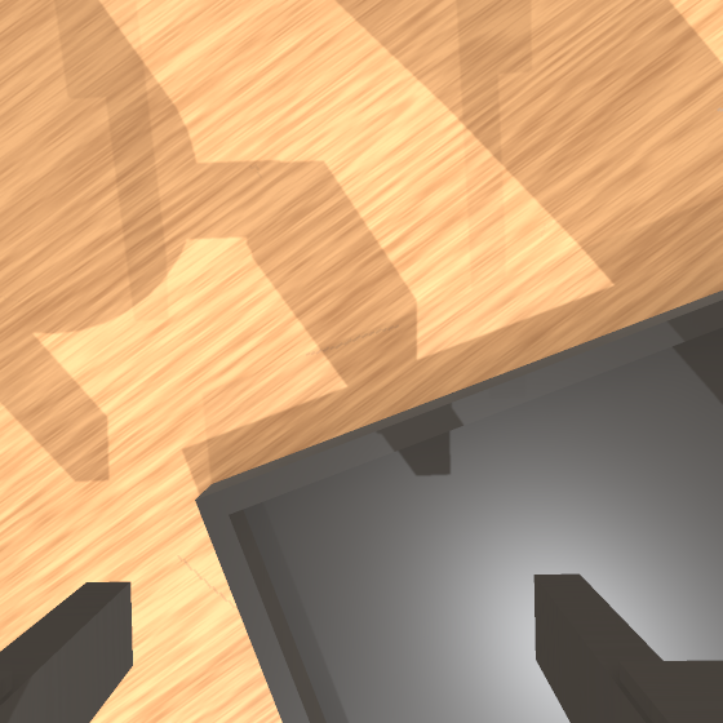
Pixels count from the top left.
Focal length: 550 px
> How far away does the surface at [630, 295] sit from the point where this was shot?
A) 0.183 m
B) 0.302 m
A)
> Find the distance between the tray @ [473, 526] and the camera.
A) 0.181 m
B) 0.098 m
A)
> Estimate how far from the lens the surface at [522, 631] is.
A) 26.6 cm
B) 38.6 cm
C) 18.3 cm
C)
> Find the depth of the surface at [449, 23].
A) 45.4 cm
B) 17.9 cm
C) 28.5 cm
B)
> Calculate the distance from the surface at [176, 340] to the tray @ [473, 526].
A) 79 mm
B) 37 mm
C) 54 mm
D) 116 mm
D)
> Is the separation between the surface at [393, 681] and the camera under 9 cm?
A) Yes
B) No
B)
